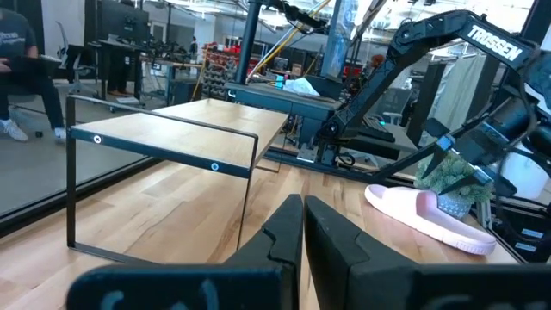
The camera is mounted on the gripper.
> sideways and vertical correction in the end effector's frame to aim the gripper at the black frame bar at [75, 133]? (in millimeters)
227 left, 21 down
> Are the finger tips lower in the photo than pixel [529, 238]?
no
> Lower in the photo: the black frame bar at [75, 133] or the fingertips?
the fingertips
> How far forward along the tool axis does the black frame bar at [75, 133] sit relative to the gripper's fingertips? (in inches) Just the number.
7.4
